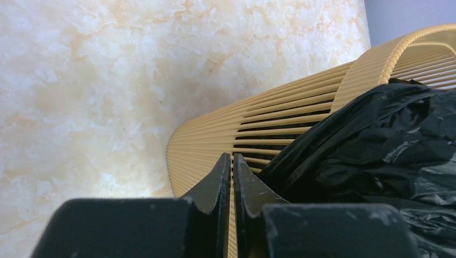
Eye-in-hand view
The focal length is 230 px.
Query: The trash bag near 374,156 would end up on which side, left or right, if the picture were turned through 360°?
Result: right
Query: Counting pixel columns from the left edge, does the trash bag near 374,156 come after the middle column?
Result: yes
